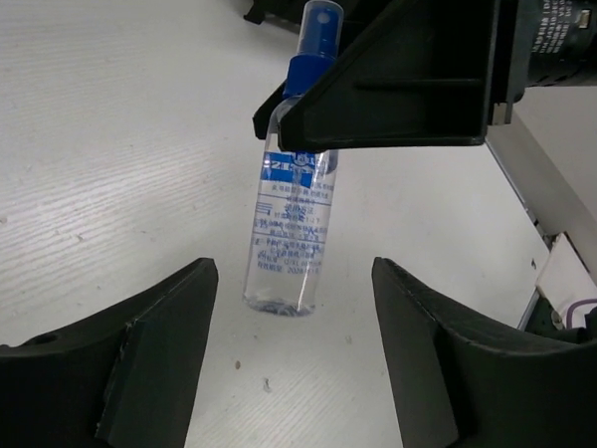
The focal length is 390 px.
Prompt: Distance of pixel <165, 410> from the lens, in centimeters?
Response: 9.7 centimeters

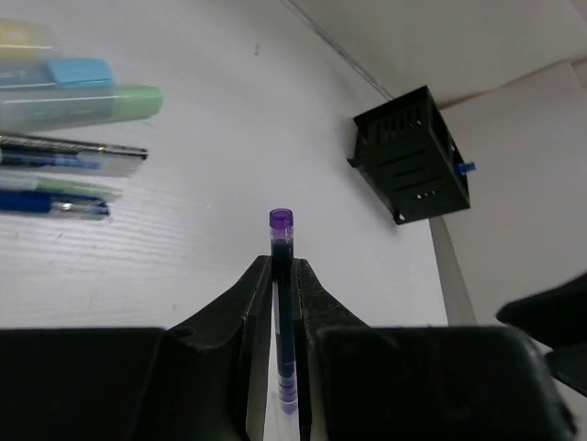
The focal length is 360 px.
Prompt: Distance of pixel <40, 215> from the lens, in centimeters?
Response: 21.4 centimeters

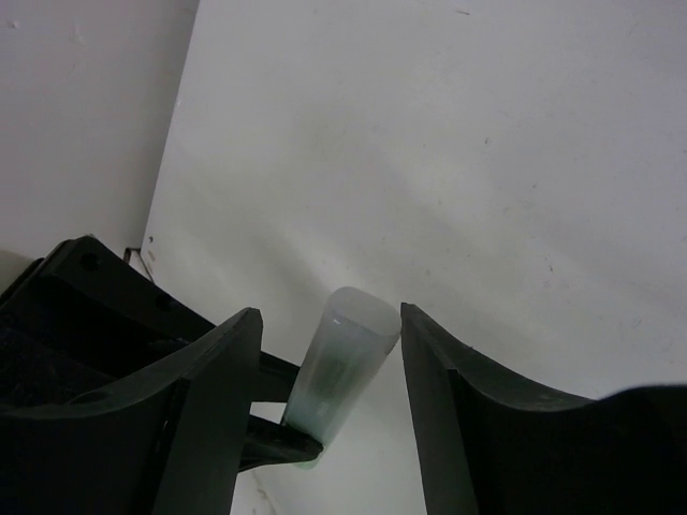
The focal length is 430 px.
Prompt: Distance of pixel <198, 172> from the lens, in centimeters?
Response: 50.5 centimeters

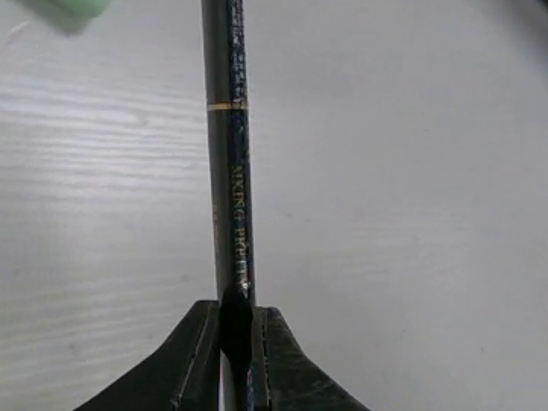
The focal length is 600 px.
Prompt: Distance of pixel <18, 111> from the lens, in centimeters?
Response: 21.0 centimeters

